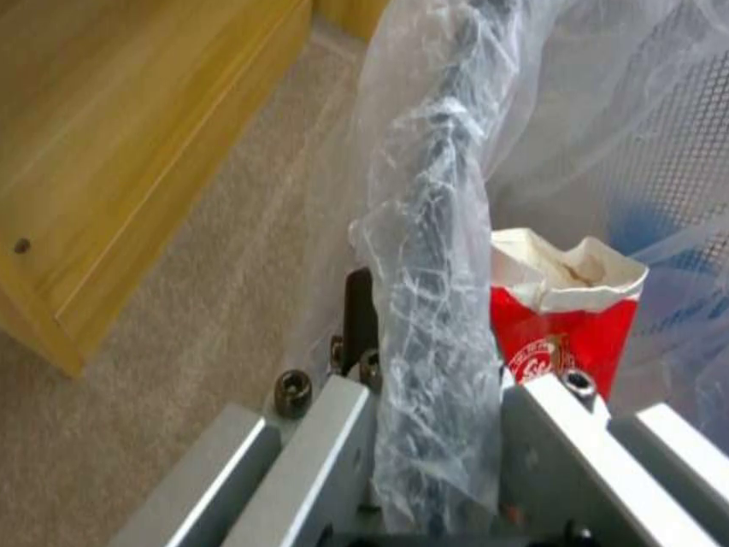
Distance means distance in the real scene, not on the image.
The vector from the spot at (325, 108) to the spot at (285, 43) has a length of 103 mm.
The estimated depth of the spot at (190, 33) from the camera is 602 mm.
The range from the camera to the spot at (67, 495) is 430 mm.
The additional distance from the camera to the spot at (325, 108), beyond the spot at (148, 54), is 168 mm.
Depth-wise, of the spot at (285, 43) and the spot at (60, 273), the nearer is the spot at (60, 273).
From the lens, the spot at (65, 235) is about 439 mm away.
